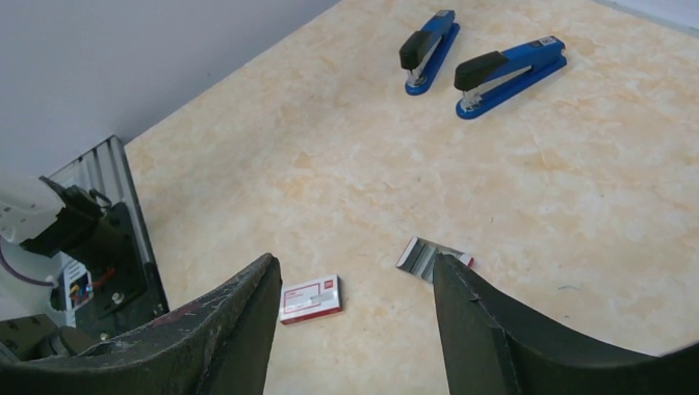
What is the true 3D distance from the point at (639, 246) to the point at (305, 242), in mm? The distance separating the point at (639, 246) and the point at (305, 242) is roughly 351 mm.
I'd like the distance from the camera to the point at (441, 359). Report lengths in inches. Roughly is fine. The camera sees the point at (441, 359) at a depth of 16 in.
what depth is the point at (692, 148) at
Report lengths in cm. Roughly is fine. Looking through the camera, the point at (692, 148) is about 43 cm away.
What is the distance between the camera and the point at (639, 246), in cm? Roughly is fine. The distance from the camera to the point at (639, 246) is 40 cm.
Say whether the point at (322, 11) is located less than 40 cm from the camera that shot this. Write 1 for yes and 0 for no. 0
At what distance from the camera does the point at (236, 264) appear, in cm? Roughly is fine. Relative to the camera, the point at (236, 264) sits at a depth of 56 cm.
